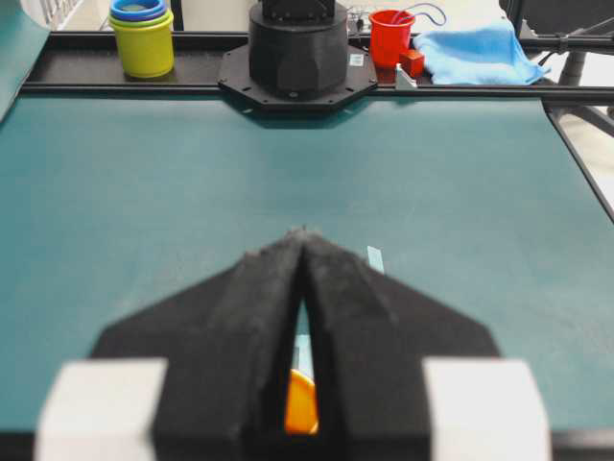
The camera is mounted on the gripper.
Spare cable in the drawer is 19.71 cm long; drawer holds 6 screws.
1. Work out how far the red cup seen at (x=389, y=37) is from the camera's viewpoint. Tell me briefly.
About 0.751 metres.
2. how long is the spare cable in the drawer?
The spare cable is 19.71 cm long.
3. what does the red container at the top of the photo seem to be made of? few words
Looks like plastic
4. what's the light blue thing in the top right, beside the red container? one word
cloth
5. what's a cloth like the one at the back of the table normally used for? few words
wiping and drying things
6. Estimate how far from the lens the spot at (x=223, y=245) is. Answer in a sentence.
Its depth is about 0.519 metres.
